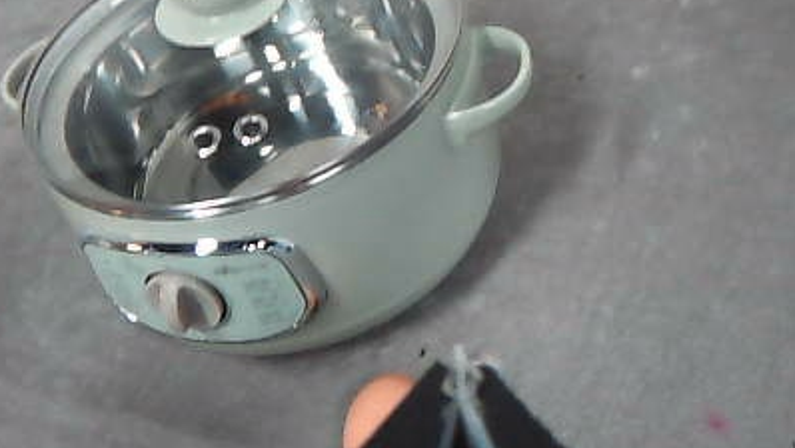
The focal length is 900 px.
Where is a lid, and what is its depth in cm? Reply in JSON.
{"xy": [260, 55], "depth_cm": 53.9}
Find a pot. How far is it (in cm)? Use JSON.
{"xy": [260, 125], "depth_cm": 56.1}
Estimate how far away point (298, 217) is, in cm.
41.0
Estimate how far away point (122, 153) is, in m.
0.504
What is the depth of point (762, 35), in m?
0.614
